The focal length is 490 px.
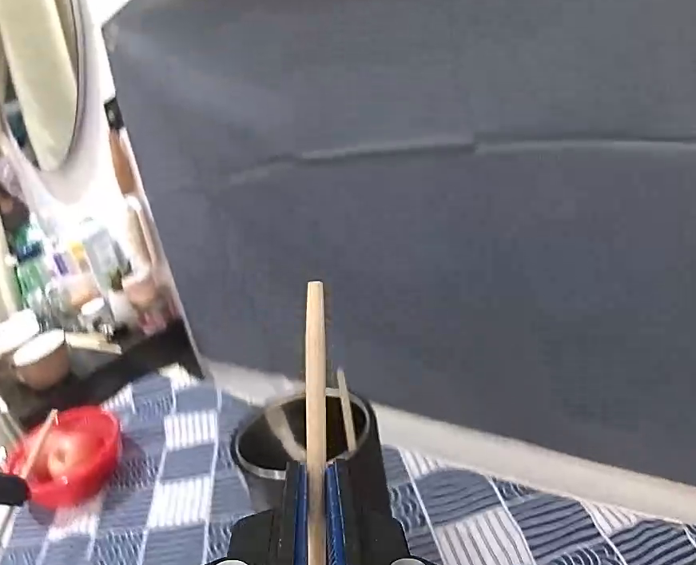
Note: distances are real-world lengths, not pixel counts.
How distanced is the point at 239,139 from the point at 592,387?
1.535 ft

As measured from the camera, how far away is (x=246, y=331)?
721 mm

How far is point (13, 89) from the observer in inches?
43.11

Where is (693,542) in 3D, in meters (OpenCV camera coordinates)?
(0.312, 0.209, 0.308)

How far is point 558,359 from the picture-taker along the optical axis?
0.41 m

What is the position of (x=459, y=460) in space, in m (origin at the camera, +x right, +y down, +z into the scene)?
(0.122, 0.185, 0.490)

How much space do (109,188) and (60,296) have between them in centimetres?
32.2

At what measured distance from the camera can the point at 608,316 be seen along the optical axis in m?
0.37

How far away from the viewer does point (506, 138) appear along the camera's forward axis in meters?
0.37

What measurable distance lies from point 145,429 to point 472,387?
0.45m

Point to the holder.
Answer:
(275, 455)

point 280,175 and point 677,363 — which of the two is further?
point 280,175

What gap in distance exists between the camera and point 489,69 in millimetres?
357

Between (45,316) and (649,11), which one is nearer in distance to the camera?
(649,11)

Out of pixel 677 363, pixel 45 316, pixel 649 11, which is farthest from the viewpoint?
pixel 45 316

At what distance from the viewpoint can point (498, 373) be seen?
1.528 feet

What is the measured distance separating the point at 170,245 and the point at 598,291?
64.1 cm

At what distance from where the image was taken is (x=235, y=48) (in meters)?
0.51
